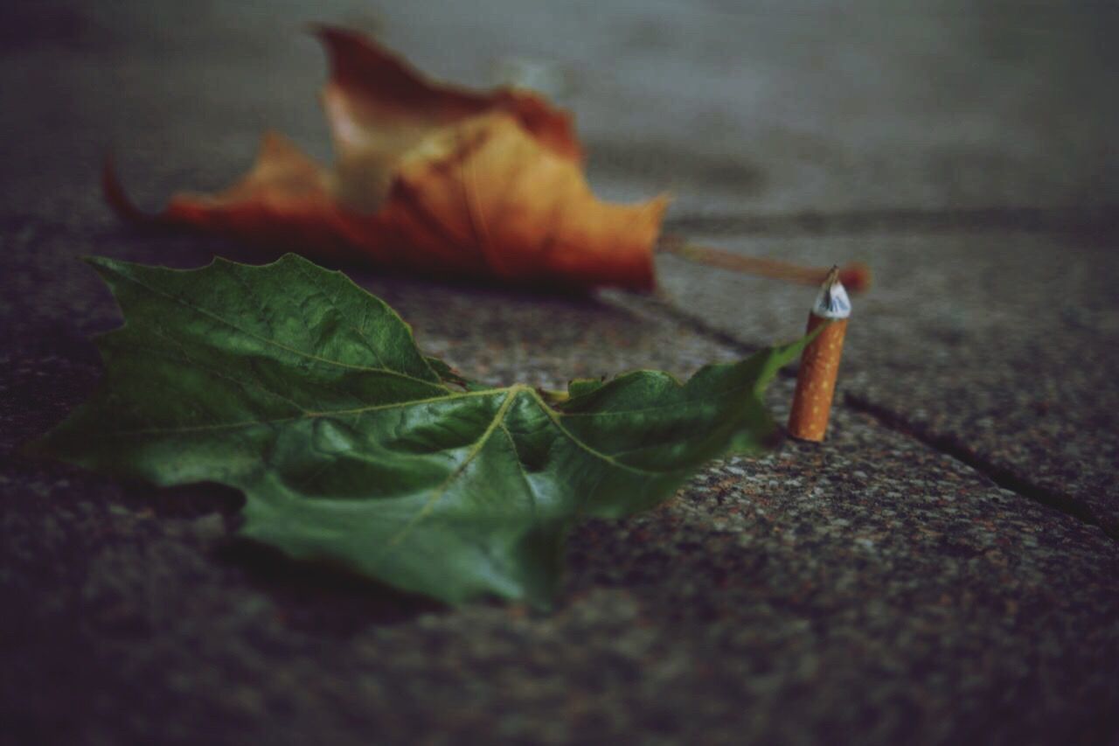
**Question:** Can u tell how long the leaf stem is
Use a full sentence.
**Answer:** Tip to tip, the leaf stem measures about 5.5 cm.

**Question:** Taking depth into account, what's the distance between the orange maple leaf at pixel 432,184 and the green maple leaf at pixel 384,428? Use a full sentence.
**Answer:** Measured point to point, the orange maple leaf at pixel 432,184 and the green maple leaf at pixel 384,428 are 8.4 cm apart.

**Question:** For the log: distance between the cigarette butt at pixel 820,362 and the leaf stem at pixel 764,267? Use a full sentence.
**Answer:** The distance of the cigarette butt at pixel 820,362 from the leaf stem at pixel 764,267 is about 11.9 cm.

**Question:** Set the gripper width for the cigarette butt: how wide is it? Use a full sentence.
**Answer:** Side to side, the width of the cigarette butt is about 0.7 cm.

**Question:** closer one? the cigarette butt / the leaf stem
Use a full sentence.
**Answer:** Of the cigarette butt and the leaf stem, the one in front from the camera's view is the cigarette butt.

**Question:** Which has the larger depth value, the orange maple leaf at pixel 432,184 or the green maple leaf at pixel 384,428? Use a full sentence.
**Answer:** Checking the orange maple leaf at pixel 432,184 against the green maple leaf at pixel 384,428, the farther from the camera turns out to be the orange maple leaf.

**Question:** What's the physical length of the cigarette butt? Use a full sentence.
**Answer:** The estimated length of the cigarette butt is 2.9 cm.

